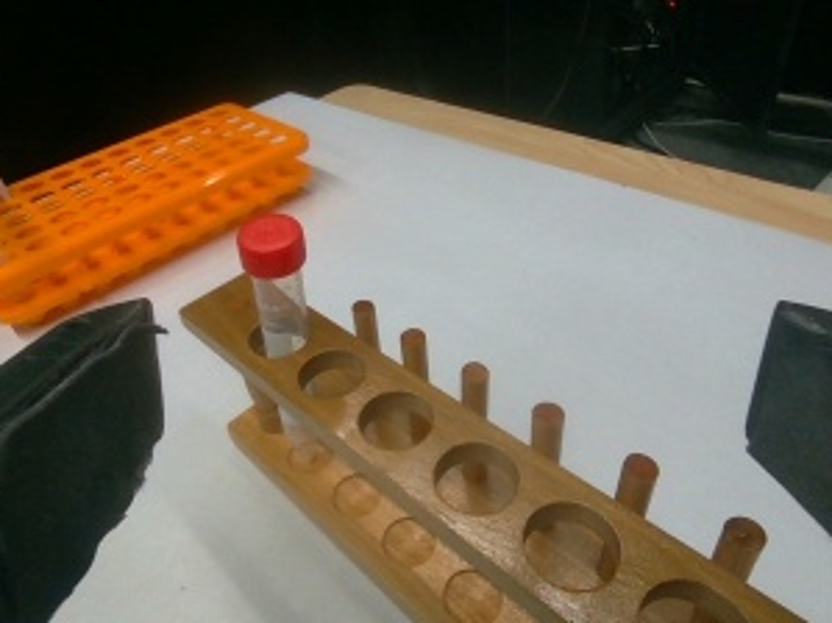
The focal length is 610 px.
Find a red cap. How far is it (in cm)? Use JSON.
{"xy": [271, 243], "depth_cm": 18.2}
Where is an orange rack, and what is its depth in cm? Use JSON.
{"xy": [104, 215], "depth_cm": 39.2}
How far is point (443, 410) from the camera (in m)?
0.181
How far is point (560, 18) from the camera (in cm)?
145.4
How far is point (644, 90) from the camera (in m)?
1.844
